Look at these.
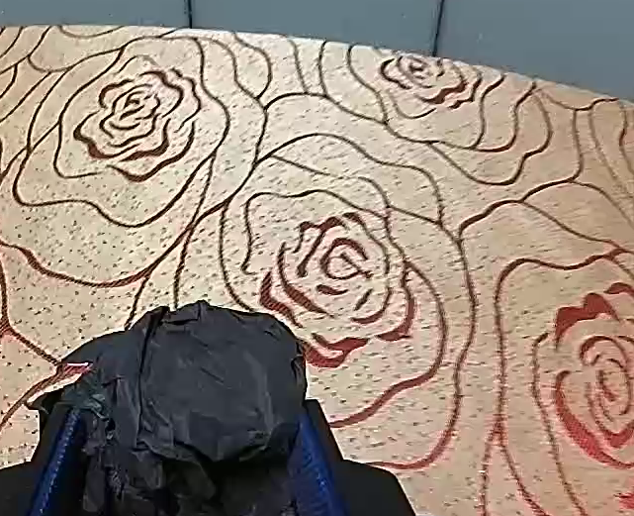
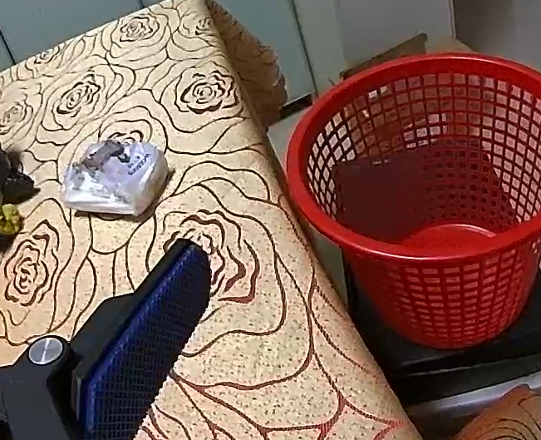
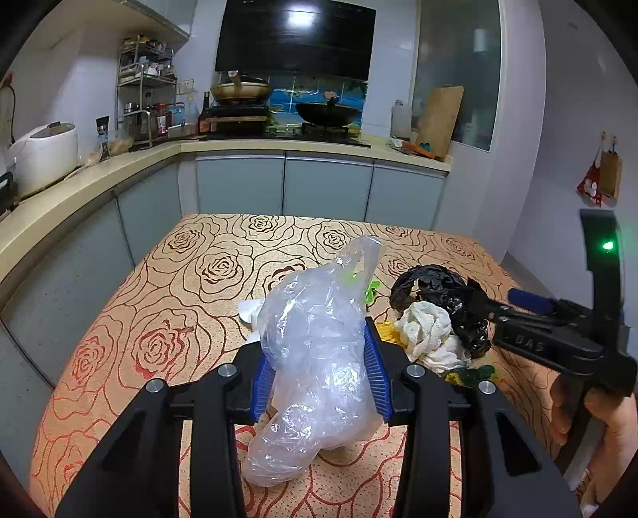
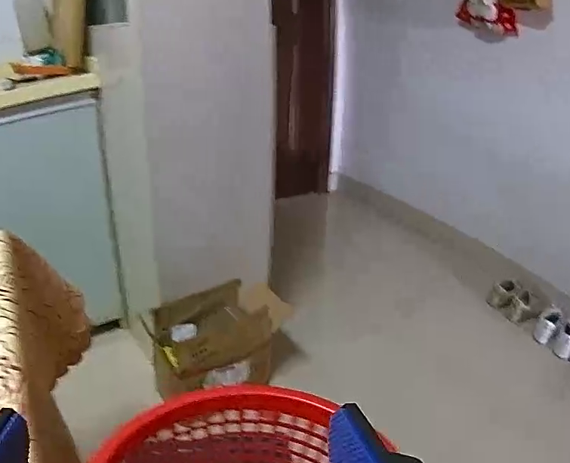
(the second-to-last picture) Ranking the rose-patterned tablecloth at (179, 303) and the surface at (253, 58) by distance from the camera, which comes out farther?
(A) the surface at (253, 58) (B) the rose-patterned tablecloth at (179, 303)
(A) the surface at (253, 58)
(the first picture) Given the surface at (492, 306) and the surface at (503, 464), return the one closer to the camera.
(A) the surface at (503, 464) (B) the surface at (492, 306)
(A) the surface at (503, 464)
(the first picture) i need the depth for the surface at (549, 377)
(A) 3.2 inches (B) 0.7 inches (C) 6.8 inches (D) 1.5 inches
(C) 6.8 inches
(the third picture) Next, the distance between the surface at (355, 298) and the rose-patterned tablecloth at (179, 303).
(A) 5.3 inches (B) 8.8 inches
(B) 8.8 inches
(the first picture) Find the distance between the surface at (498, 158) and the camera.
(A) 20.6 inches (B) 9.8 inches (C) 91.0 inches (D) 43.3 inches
(B) 9.8 inches
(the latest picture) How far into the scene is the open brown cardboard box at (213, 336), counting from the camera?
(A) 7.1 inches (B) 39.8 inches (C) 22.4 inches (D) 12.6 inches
(B) 39.8 inches
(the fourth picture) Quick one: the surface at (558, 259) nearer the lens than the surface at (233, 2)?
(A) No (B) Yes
(A) No
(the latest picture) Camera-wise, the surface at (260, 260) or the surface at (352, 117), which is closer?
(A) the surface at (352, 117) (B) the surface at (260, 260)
(B) the surface at (260, 260)
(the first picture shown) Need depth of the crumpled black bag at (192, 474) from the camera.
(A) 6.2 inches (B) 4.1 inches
(B) 4.1 inches
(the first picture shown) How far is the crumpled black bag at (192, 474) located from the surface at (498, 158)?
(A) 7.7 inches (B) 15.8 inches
(A) 7.7 inches
